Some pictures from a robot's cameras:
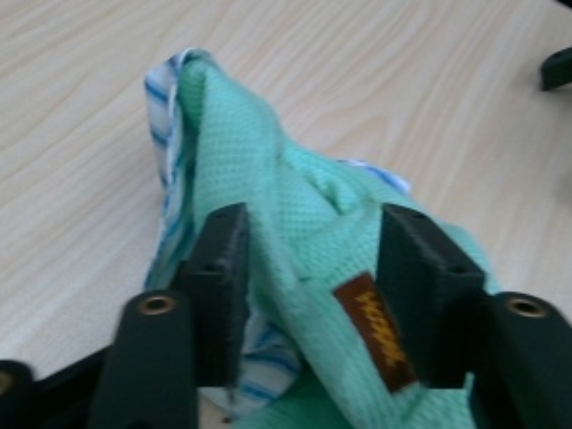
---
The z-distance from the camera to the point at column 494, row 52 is 28.6 cm.
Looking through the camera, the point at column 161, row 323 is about 6.3 cm away.
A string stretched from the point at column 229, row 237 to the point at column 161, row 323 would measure 2.5 cm.
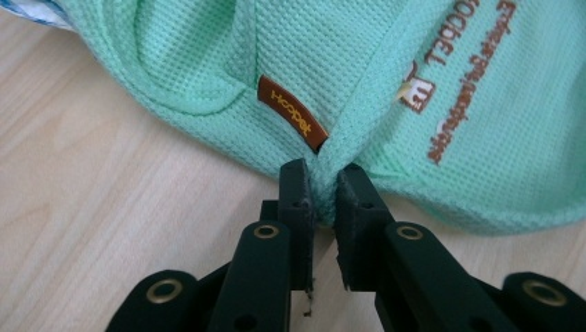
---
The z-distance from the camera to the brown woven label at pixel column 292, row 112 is 9.7 cm.
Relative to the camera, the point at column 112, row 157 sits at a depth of 12.1 cm.
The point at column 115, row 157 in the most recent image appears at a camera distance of 12.1 cm.
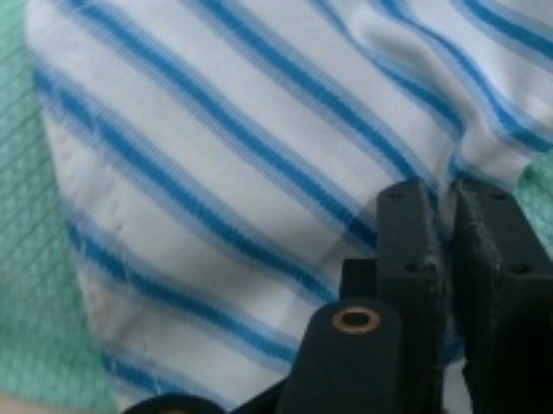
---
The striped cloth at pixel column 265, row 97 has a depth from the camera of 8.3 cm.
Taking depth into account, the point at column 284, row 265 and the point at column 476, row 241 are 2.8 cm apart.
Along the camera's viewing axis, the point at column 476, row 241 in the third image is 7.9 cm out.
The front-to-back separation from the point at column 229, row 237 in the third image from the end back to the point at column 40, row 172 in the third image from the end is 9.9 cm.
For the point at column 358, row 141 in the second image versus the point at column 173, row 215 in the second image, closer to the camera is the point at column 358, row 141 in the second image.
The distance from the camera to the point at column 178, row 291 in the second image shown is 5.8 cm.
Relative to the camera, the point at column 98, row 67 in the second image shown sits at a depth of 13.0 cm.
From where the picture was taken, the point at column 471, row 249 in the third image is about 8.2 cm away.
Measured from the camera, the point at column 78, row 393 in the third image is 9.6 cm away.
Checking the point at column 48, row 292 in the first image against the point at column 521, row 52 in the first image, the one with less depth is the point at column 48, row 292 in the first image.
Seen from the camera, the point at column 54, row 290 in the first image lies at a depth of 16.0 cm.
